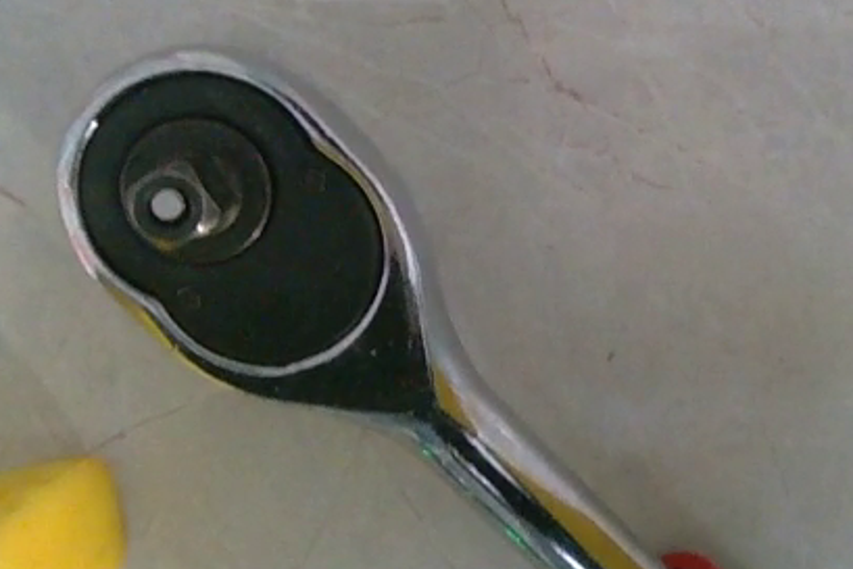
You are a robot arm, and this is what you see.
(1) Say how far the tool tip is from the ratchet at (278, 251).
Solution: 1.6 inches.
